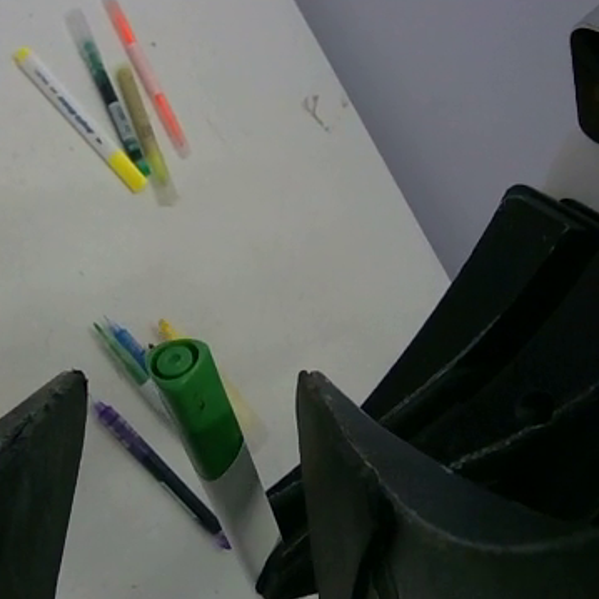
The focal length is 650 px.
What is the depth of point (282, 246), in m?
0.545
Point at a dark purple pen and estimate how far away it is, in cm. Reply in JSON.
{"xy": [137, 447], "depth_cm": 36.6}
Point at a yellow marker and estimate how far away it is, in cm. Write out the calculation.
Pixel: (34, 69)
Edge pixels: (17, 50), (141, 188)
Size in the image = sqrt((141 - 17)^2 + (188 - 50)^2) = 186 px
Physical size ≈ 12.2 cm
Distance = focal length * physical size / size in the image = 650 * 12.2 / 186 = 42.6 cm
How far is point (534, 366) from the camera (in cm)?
16.3
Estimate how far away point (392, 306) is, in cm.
62.0
